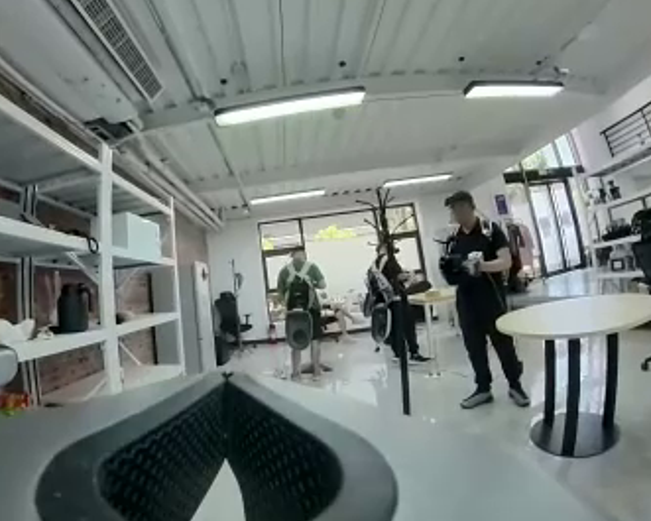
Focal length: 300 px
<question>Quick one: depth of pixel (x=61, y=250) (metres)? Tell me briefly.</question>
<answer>Looks like 0.94 m.</answer>
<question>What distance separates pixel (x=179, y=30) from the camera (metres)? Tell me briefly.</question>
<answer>Estimated at 1.22 m.</answer>
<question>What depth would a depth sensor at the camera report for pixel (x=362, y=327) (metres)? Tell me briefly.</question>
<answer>5.68 m.</answer>
